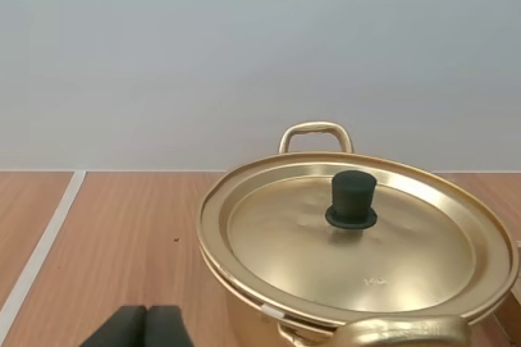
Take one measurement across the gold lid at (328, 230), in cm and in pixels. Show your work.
Physical size ≈ 16.8 cm
Edges: (222, 177), (489, 312)
Size in the image = √((489 - 222)² + (312 - 177)²) = 299 px
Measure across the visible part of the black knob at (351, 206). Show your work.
Physical size ≈ 3.2 cm
Edges: (351, 170), (351, 228)
Size in the image = 228 - 170 = 58 px
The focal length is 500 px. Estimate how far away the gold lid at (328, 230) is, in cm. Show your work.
Depth = focal length × physical size / size in the image = 500 × 16.8 / 299 = 28.1 cm
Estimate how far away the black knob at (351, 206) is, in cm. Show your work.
Depth = focal length × physical size / size in the image = 500 × 3.2 / 58 = 27.6 cm
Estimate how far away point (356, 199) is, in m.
0.263
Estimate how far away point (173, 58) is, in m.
0.442
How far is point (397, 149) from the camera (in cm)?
47.7
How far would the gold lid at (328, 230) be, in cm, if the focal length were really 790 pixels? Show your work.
Depth = focal length × physical size / size in the image = 790 × 16.8 / 299 = 44.4 cm
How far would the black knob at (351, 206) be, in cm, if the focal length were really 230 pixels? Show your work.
Depth = focal length × physical size / size in the image = 230 × 3.2 / 58 = 12.7 cm
